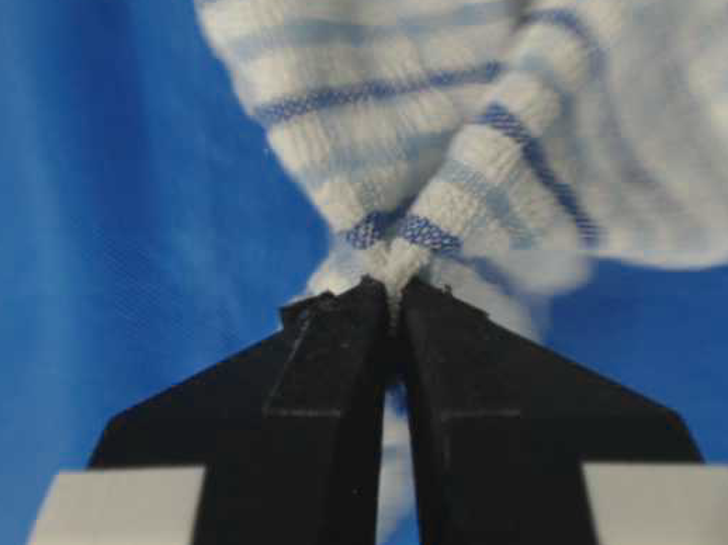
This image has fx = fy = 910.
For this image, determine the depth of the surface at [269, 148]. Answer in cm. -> approximately 23.4 cm
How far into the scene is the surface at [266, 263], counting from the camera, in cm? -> approximately 23.9 cm
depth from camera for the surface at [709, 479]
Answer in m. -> approximately 0.078 m
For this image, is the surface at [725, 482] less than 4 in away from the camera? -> yes
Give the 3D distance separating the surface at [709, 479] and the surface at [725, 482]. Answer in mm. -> approximately 2 mm
